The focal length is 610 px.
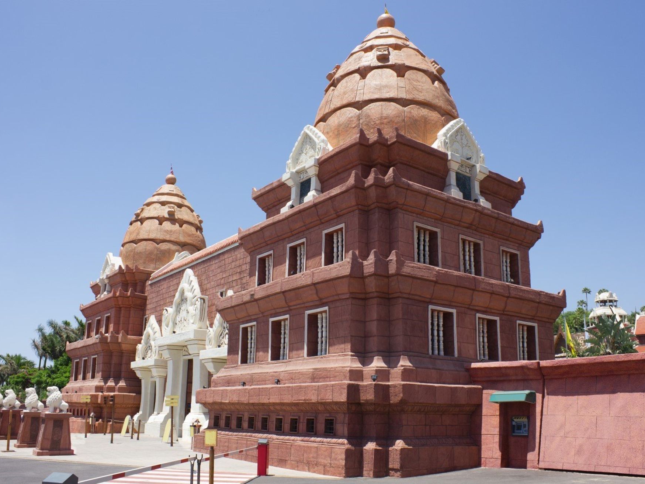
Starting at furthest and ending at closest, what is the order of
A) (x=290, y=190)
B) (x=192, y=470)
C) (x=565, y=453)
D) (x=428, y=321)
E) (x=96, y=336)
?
(x=96, y=336) > (x=290, y=190) > (x=428, y=321) > (x=565, y=453) > (x=192, y=470)

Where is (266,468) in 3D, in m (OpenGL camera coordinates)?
(-1.40, -5.64, -15.20)

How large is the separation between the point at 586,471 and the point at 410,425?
4.20 meters

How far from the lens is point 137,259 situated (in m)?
37.6

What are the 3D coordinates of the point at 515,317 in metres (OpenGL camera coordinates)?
(6.19, -2.44, -19.51)

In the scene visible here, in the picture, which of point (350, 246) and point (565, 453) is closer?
point (565, 453)

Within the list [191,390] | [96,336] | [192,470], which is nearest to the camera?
[192,470]

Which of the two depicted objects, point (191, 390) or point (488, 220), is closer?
point (488, 220)

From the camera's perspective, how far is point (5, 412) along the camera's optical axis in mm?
28936

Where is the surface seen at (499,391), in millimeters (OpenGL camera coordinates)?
(4726, -4010, -16231)

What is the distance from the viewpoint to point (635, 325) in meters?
45.2

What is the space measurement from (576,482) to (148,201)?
3251 centimetres

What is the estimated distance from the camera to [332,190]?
1833 centimetres

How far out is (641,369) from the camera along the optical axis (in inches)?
533

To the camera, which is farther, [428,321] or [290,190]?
[290,190]

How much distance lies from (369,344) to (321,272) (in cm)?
248

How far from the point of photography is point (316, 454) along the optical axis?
52.1ft

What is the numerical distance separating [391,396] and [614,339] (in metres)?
19.3

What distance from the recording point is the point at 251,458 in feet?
60.5

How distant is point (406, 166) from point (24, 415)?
18122 millimetres

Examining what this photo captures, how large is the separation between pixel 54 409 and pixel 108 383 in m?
13.9

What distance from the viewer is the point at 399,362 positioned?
15942 millimetres

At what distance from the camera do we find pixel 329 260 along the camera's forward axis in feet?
61.6
